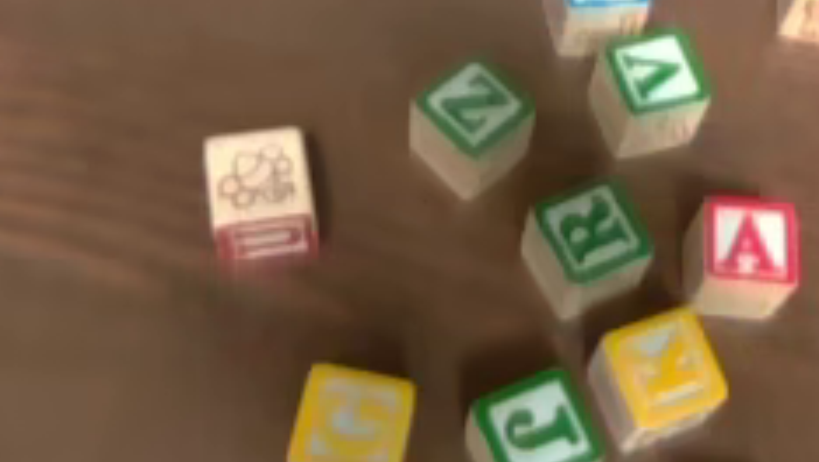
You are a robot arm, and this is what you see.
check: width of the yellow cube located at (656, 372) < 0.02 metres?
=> no
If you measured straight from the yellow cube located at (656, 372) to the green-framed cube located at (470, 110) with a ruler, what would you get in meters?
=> 0.102 metres
